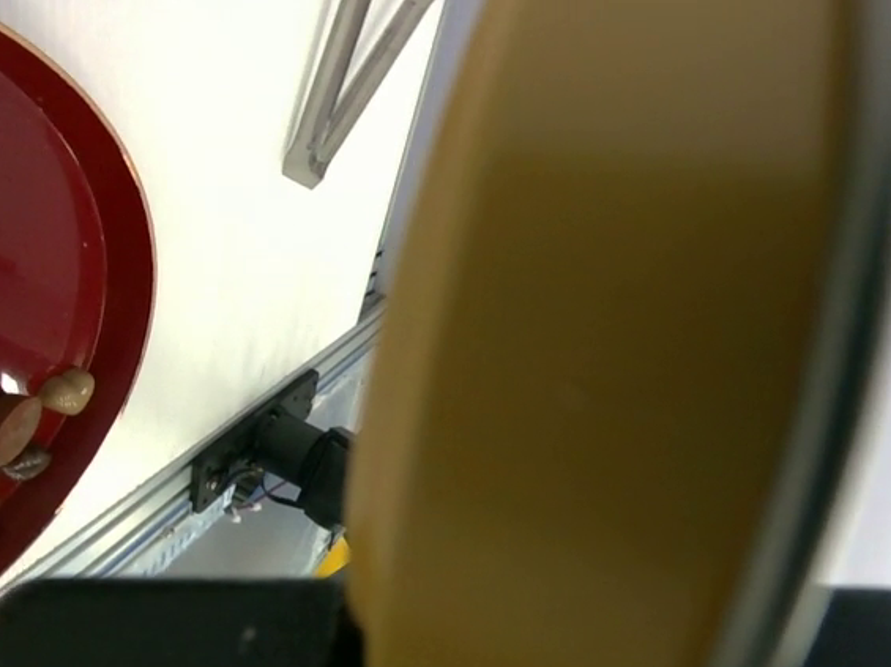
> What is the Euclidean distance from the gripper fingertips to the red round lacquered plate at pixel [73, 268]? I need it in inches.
11.2 inches
